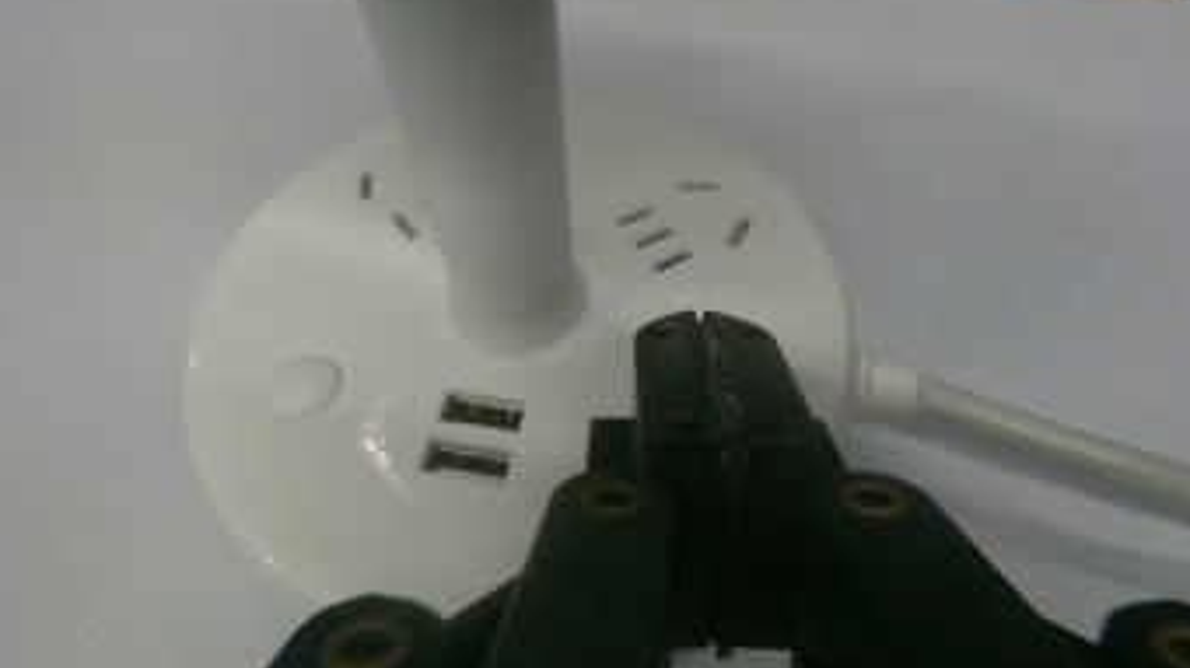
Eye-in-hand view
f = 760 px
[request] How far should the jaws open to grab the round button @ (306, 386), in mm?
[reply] Maybe 12mm.
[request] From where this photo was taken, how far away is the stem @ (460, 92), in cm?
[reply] About 8.8cm from the camera.
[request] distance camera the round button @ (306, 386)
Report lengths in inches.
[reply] Depth: 4.9in.
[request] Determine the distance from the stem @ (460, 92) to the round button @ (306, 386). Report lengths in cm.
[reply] It's about 6.2cm.
